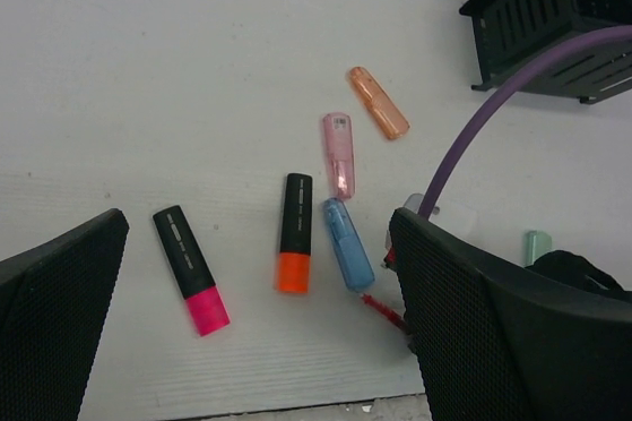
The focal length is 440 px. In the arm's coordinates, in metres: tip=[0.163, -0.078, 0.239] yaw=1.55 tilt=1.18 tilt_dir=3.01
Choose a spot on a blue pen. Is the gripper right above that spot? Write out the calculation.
Blue pen: pixel (356, 271)
Where the gripper would land: (189, 285)
Error right in the picture ≈ 0.147 m
Error up in the picture ≈ 0.015 m
Picture right, in the arm's axes = (cos(yaw), sin(yaw)) = (cos(1.55), sin(1.55)) = (0.021, 1.000)
Picture up, in the arm's axes = (-sin(yaw), cos(yaw)) = (-1.000, 0.021)
Move = error right * picture right + error up * picture up = 0.147 * (0.021, 1.000) + 0.015 * (-1.000, 0.021) = (-0.012, 0.147) m
Target = tip + move = (0.163, -0.078) + (-0.012, 0.147) = (0.151, 0.069) m
Distance to move = sqrt((-0.012)^2 + 0.147^2) = 0.147 m
Lined up (within 0.02 m)? 0.147 >= 0.02, so no
